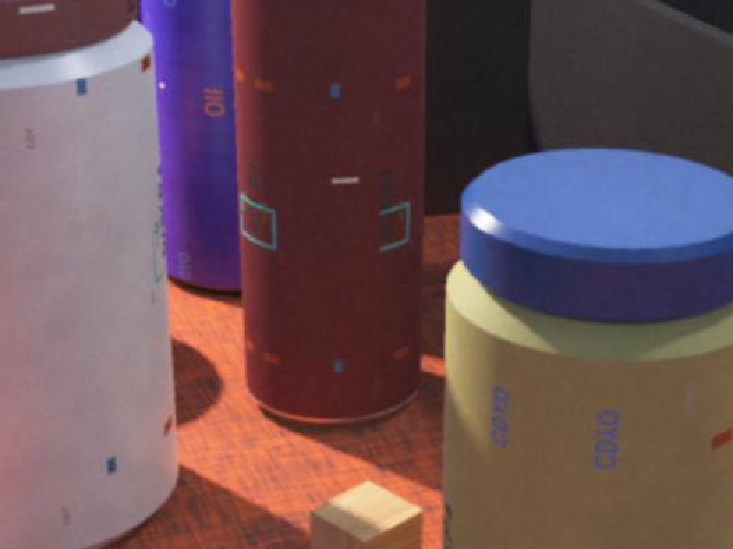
<question>Could you tell me how far apart the block at x=365, y=532 and the can at x=330, y=174 really are?
a: 97 millimeters
b: 153 millimeters
c: 62 millimeters</question>
<answer>a</answer>
<question>The can at x=330, y=174 is how far from the camera?
a: 403 millimeters
b: 761 millimeters</question>
<answer>a</answer>
<question>Depth ordering question: the jar at x=22, y=250 in front of point x=420, y=127 relative to the camera?
a: No
b: Yes</question>
<answer>b</answer>
<question>What's the distance to point x=498, y=205 from the camera position?
a: 284 millimeters
b: 189 millimeters
c: 126 millimeters</question>
<answer>a</answer>
<question>closer one? the block at x=365, y=532 / point x=512, y=99
a: the block at x=365, y=532
b: point x=512, y=99</question>
<answer>a</answer>
<question>Would point x=265, y=406 be more than 600 millimeters from the camera in this shot?
a: Yes
b: No</question>
<answer>b</answer>
<question>Guess how far point x=24, y=316 is from the lens.
a: 73 millimeters
b: 159 millimeters
c: 746 millimeters
d: 344 millimeters</question>
<answer>d</answer>
